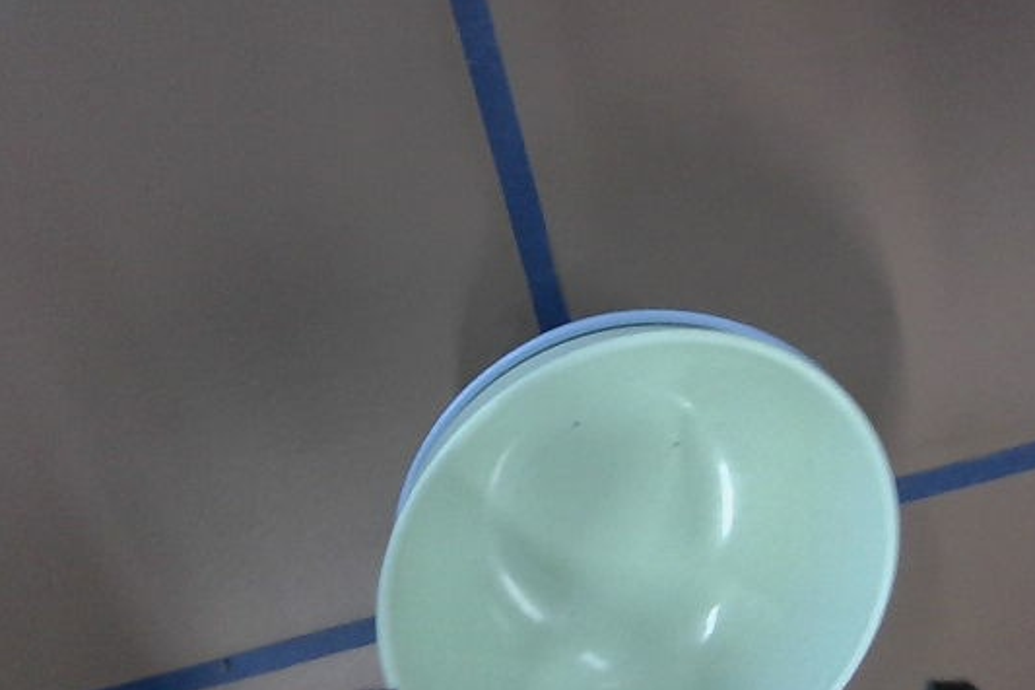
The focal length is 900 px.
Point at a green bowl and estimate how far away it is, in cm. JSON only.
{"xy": [635, 580], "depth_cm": 29.5}
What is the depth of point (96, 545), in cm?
29.8
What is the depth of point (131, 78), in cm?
25.5
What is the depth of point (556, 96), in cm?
26.0
